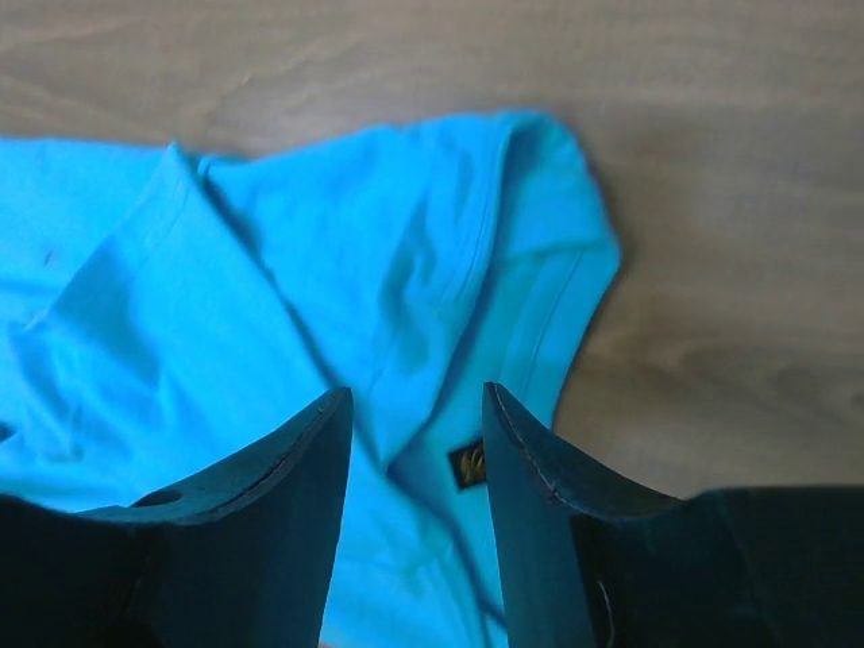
Tell me the x, y, z offset in centimeters from the gripper's fingertips to the small dark label, along camera axes x forward, y right, z down. Answer: (5.9, 1.8, 3.2)
